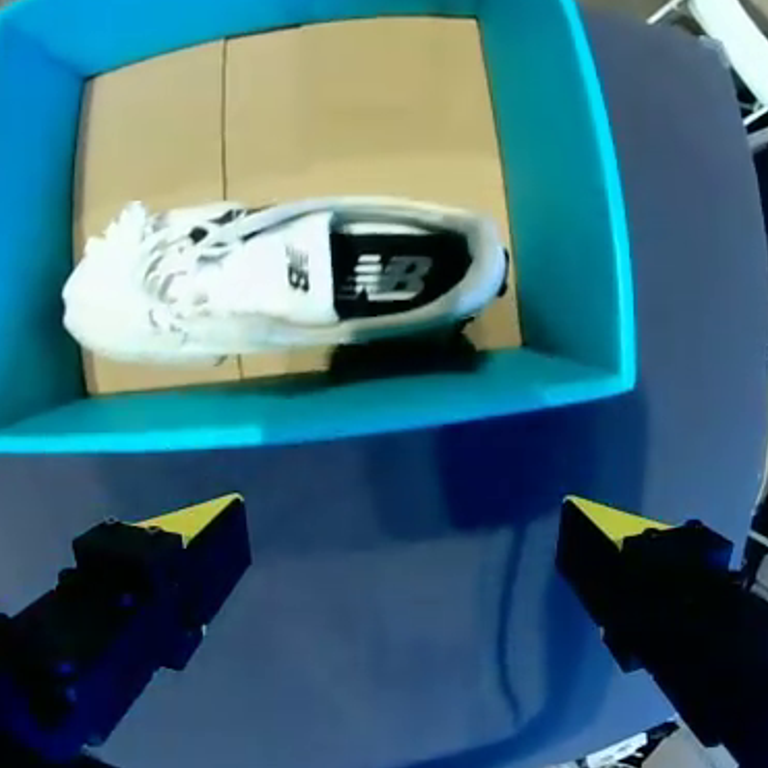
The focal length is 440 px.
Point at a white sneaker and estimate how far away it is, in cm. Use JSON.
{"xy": [203, 282], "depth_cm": 20.8}
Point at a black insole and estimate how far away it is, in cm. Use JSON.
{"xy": [384, 272], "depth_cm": 26.3}
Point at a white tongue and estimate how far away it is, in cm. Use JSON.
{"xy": [274, 276], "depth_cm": 20.0}
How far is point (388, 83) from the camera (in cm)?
29.2
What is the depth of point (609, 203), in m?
0.181
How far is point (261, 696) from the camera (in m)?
0.336
